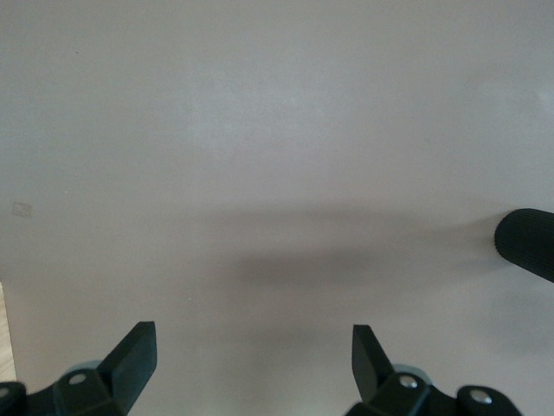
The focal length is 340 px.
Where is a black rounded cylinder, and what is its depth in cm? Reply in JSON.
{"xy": [528, 243], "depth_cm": 47.8}
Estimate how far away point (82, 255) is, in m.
0.540
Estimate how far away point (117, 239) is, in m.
0.537
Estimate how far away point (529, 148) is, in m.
0.526
